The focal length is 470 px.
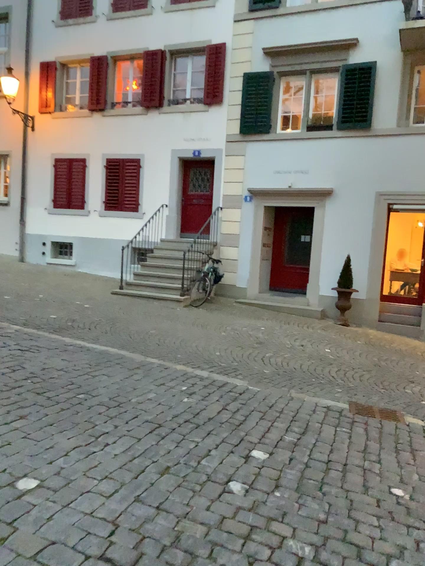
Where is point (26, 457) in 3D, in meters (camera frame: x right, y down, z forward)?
(-1.10, 1.08, 2.79)

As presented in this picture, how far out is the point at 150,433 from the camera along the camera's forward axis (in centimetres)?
346

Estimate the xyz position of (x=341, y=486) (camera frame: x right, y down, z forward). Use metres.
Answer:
(0.83, 1.35, 3.01)

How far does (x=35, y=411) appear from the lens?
3533 millimetres

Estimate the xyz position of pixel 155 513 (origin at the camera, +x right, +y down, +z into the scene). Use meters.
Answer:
(-0.29, 1.21, 2.39)

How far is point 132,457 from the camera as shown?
9.83 feet

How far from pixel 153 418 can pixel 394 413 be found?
253 cm

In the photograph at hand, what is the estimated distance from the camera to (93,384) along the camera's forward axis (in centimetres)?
439

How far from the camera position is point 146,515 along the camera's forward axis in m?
2.36

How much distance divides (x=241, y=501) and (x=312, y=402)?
243 cm

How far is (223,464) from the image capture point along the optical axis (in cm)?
310

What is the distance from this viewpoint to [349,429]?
166 inches

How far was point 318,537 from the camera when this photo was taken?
2.40 meters

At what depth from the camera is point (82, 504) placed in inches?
93.5
